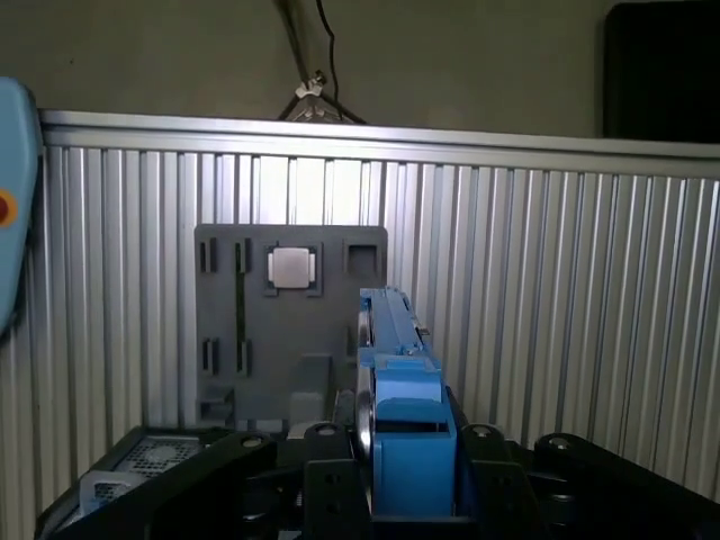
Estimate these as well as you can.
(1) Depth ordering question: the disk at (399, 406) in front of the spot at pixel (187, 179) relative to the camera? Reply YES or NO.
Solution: YES
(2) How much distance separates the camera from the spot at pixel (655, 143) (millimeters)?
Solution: I'd estimate 490 millimeters.
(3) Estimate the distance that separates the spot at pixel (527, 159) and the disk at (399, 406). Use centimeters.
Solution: Straight line: 43.7 centimeters.
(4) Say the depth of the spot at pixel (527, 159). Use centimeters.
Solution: 48.6 centimeters or so.
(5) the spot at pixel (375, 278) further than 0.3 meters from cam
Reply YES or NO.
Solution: YES
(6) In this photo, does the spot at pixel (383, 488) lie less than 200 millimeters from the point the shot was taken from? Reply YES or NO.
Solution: YES
